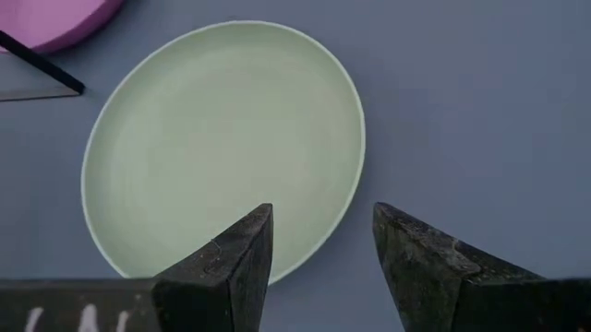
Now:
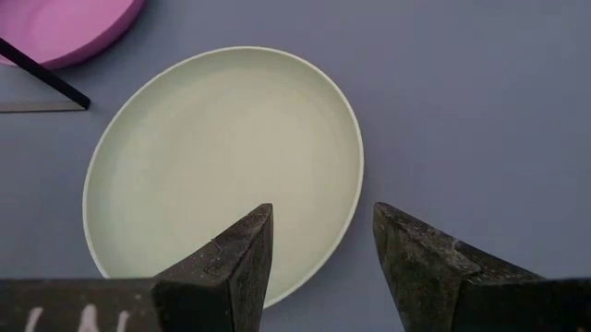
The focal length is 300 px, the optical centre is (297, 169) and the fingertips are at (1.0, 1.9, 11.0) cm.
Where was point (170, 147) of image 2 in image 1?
[166, 131]
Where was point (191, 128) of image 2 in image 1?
[187, 111]
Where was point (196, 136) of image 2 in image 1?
[192, 120]
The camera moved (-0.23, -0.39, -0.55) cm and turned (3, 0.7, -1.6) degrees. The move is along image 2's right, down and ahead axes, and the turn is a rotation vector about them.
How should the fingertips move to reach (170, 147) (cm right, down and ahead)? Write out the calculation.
Match in image 1: (166, 131)
Lens distortion: small
Without the rotation = (166, 131) rotated by (-3, -0.7, 1.6) degrees = (163, 143)
Shift in x = 163 - 170 = -7 px, too small to triangulate
Depth by eye: about 23.8 cm
Right of the camera = (x - centre x) * depth / focal length = (170 - 297) * 23.8 / 300 = -10.1 cm
Down from the camera = (y - centre y) * depth / focal length = (147 - 169) * 23.8 / 300 = -1.7 cm
Offset = (right, down, depth) - fingertips = (-10.1, -1.7, 23.8) - (1.0, 1.9, 11.0) = (-11.1, -3.6, 12.8) cm
Is that point where the fingertips would close? no
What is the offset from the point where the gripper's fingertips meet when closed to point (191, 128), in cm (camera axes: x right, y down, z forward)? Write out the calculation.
Match in image 1: (187, 111)
Lens distortion: small
Without the rotation = (187, 111) rotated by (-3, -0.7, 1.6) degrees = (185, 124)
Shift in x = 185 - 191 = -6 px, too small to triangulate
Depth by eye: about 24.2 cm
Right of the camera = (x - centre x) * depth / focal length = (191 - 297) * 24.2 / 300 = -8.6 cm
Down from the camera = (y - centre y) * depth / focal length = (128 - 169) * 24.2 / 300 = -3.3 cm
Offset = (right, down, depth) - fingertips = (-8.6, -3.3, 24.2) - (1.0, 1.9, 11.0) = (-9.6, -5.2, 13.2) cm
Is that point where the fingertips would close? no
